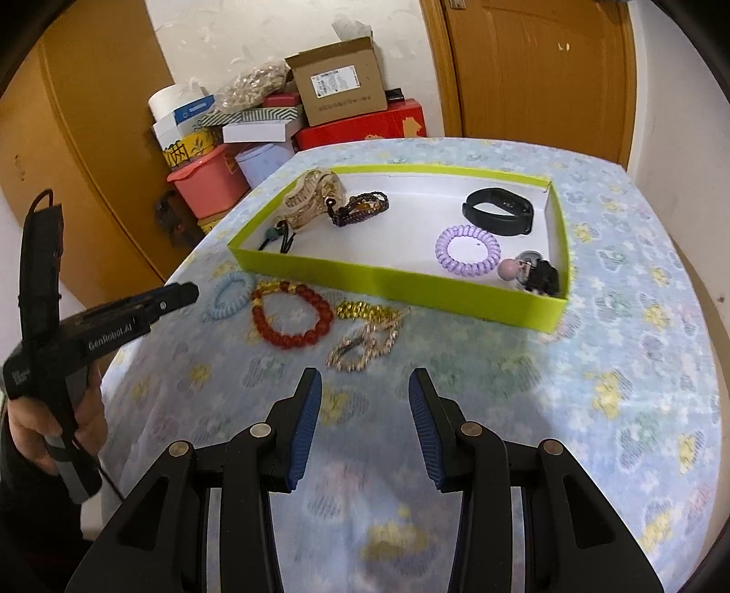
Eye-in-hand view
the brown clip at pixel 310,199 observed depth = 256 mm.
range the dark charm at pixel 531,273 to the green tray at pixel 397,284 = 93 mm.
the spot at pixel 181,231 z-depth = 780 mm.
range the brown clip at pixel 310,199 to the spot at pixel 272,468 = 243 mm.
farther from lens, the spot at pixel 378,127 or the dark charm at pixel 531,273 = The spot at pixel 378,127.
